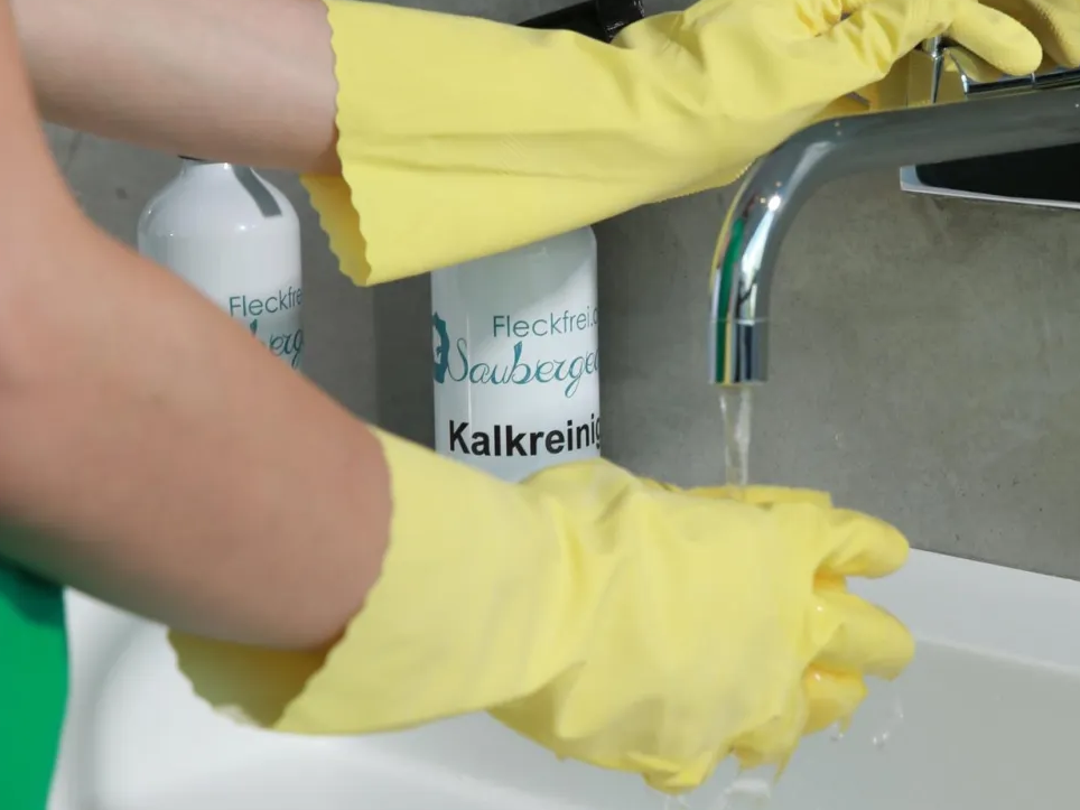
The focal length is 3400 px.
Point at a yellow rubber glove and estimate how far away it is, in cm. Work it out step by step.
Position in the image: (589, 622)
Endpoints: (173, 640), (897, 622)
Size in the image = sqrt((897 - 173)**2 + (640 - 622)**2) = 724 px
Physical size ~ 22.3 cm
Depth = focal length * physical size / size in the image = 3400 * 22.3 / 724 = 104.7 cm
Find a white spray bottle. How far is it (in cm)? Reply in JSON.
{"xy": [527, 329], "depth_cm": 141.4}
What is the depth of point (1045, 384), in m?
1.36
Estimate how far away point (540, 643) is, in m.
1.02
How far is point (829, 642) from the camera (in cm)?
109.8
